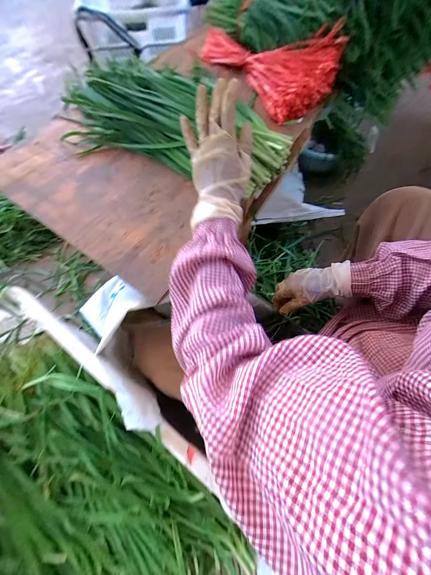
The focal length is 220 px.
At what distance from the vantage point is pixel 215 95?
29.4 centimetres

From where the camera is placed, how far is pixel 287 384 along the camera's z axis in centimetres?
16.1

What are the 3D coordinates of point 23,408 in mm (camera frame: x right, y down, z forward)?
(-358, 225, 418)

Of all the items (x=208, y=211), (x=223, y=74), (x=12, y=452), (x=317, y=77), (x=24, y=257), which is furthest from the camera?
(x=24, y=257)

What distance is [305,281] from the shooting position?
0.411 metres

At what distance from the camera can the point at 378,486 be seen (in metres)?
0.092

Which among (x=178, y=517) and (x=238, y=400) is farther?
(x=178, y=517)

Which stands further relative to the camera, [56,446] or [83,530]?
[56,446]

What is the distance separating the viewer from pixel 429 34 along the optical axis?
0.459m

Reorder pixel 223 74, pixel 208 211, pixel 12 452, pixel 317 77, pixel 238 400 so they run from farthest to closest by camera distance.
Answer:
pixel 223 74
pixel 317 77
pixel 12 452
pixel 208 211
pixel 238 400

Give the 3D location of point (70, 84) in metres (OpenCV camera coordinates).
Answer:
(-0.303, -0.424, 0.470)

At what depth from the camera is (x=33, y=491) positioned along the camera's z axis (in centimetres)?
37.2

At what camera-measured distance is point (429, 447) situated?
0.103m

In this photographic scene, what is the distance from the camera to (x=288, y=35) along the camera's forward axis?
0.449m

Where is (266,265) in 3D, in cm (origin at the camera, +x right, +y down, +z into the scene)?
(15.0, -6.5, 66.5)

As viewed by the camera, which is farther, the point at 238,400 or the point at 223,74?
the point at 223,74

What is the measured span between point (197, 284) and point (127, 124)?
37.2cm

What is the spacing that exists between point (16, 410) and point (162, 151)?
550 millimetres

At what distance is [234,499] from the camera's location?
0.486 ft

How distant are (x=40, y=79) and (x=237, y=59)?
136.0cm

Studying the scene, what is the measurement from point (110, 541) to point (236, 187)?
57.2 centimetres

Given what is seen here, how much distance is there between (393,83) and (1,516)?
1105 mm

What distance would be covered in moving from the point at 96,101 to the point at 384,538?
2.130 ft
